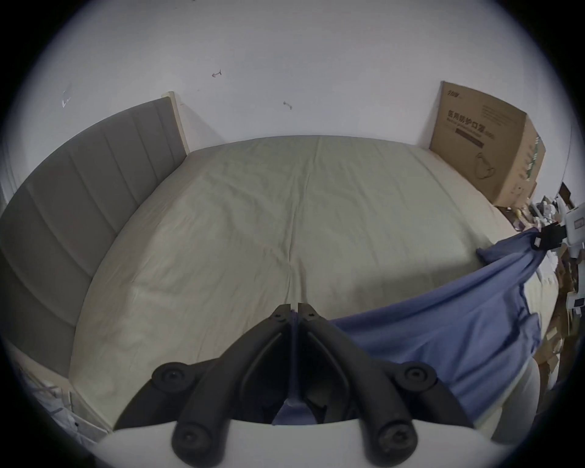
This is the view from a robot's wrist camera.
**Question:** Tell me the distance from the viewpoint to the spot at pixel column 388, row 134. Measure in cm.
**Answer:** 79.8 centimeters

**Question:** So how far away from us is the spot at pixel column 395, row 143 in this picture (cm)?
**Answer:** 76.9 centimeters

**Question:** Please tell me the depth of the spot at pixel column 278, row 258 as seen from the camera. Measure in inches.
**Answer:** 11.5 inches

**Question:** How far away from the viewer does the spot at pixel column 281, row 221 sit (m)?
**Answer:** 0.354 meters

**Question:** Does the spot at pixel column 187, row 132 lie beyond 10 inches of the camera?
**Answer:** yes

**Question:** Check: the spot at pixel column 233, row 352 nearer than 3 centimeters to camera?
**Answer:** no

